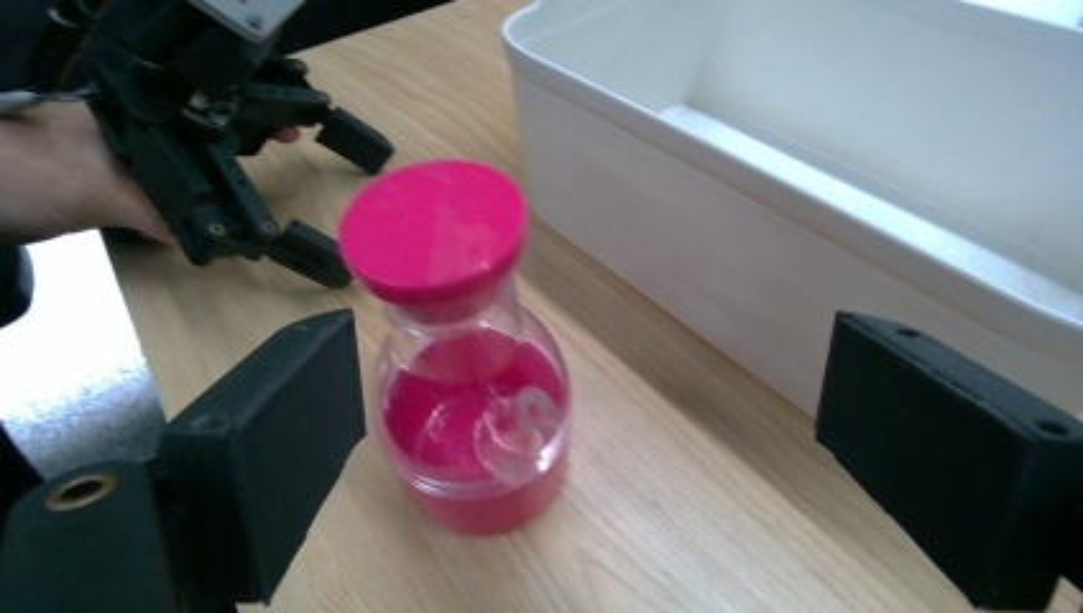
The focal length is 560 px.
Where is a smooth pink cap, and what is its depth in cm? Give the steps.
Location: (435, 223)
Edge pixels: (340, 250), (528, 213)
Span in the image = sqrt((528 - 340)^2 + (250 - 213)^2) = 192 px
Actual span: about 4.2 cm
Distance from the camera = focal length * actual span / span in the image = 560 * 4.2 / 192 = 12.2 cm
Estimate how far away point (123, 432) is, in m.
0.924
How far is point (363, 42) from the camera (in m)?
0.460
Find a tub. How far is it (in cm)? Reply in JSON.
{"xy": [803, 159], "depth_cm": 32.9}
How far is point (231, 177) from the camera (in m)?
0.234
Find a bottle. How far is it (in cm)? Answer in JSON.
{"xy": [471, 374], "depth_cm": 14.4}
